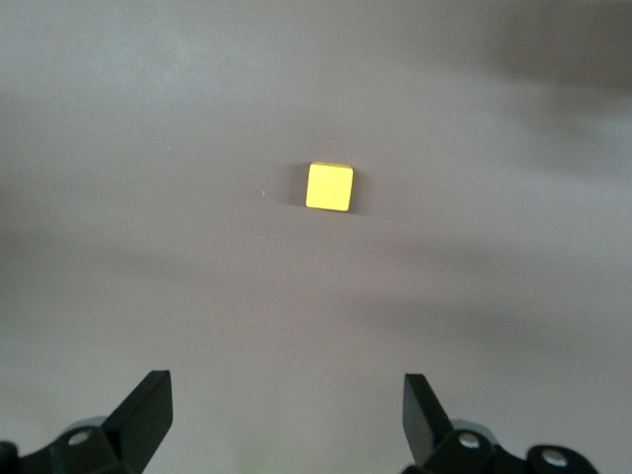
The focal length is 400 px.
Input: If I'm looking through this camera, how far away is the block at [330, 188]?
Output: Close to 18.0 inches.
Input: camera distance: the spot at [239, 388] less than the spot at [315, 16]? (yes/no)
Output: No.
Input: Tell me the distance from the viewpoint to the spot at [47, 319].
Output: 22.4 inches, roughly.
